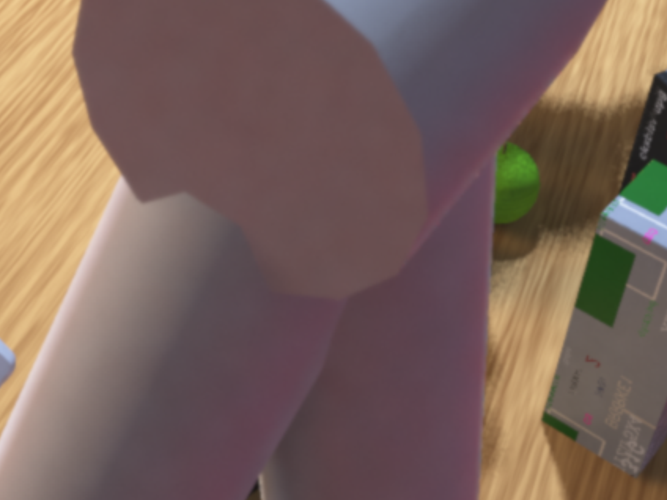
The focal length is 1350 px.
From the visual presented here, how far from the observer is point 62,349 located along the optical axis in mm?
301

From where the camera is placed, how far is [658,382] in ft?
2.722

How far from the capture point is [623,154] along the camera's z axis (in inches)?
44.43

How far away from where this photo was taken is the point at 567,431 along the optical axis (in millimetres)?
909

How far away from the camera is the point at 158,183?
273 millimetres

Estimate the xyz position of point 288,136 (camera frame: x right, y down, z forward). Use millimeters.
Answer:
(-8, -21, 244)

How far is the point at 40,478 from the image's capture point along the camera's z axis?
30.8 cm

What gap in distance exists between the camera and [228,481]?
0.307 meters

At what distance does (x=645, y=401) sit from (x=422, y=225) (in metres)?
0.639

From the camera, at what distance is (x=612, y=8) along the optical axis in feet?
4.207

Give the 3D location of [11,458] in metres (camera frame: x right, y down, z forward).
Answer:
(-0.075, 0.049, 0.316)

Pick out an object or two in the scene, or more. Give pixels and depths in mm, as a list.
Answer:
- box [647,313]: 804 mm
